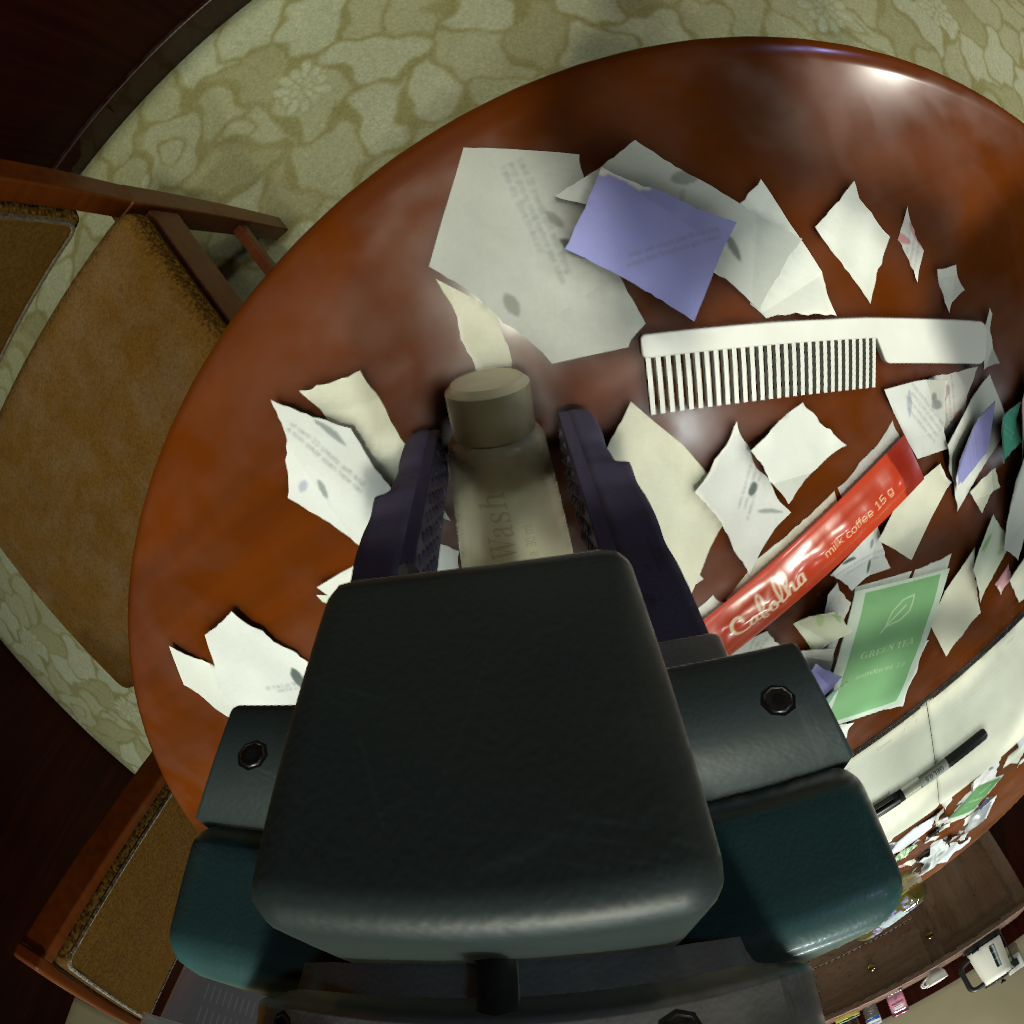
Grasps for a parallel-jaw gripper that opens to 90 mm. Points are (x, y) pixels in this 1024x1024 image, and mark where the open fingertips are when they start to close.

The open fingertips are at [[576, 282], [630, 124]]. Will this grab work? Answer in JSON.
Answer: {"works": true}

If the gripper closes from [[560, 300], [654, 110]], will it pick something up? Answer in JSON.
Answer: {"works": true}

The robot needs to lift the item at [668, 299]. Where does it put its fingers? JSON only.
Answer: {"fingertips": [[531, 172], [749, 247]]}

